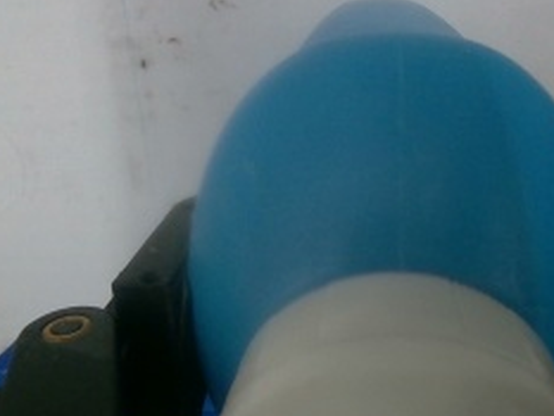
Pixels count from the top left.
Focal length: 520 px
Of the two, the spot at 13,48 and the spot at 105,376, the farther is the spot at 13,48.
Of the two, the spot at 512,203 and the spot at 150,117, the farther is the spot at 150,117.
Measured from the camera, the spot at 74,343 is 7 cm away.
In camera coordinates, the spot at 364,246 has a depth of 7 cm.
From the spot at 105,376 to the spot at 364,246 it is 4 cm.
